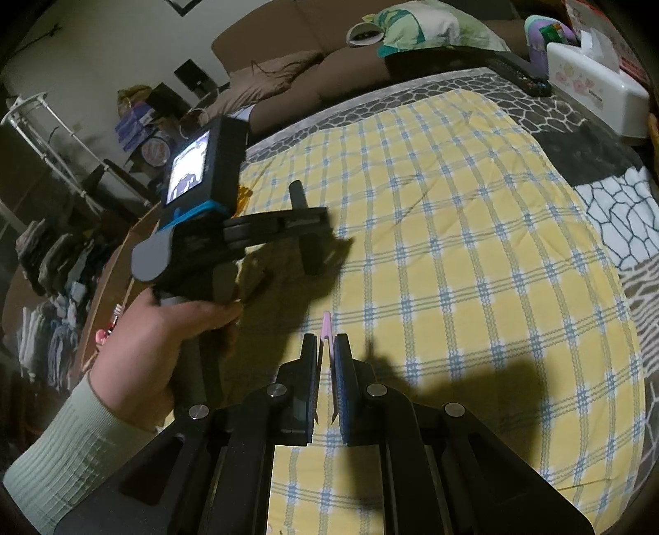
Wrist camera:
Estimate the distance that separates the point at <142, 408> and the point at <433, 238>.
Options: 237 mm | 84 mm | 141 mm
237 mm
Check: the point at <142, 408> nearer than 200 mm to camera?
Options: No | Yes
Yes
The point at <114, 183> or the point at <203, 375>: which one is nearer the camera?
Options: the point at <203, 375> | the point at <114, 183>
the point at <203, 375>
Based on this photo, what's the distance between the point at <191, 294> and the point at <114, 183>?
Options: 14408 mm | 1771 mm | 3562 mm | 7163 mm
1771 mm
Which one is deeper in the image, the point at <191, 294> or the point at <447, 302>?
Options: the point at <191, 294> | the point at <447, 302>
the point at <447, 302>
